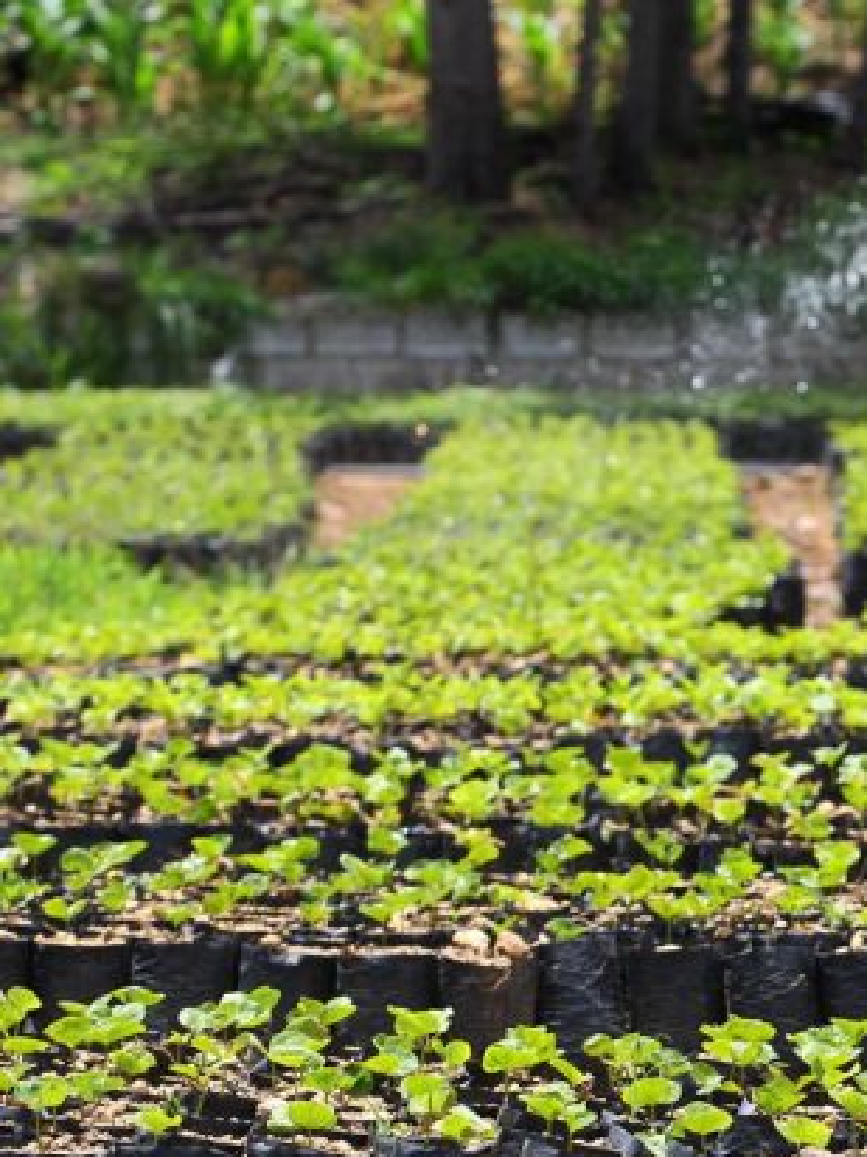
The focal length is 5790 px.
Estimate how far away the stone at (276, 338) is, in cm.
3113.3
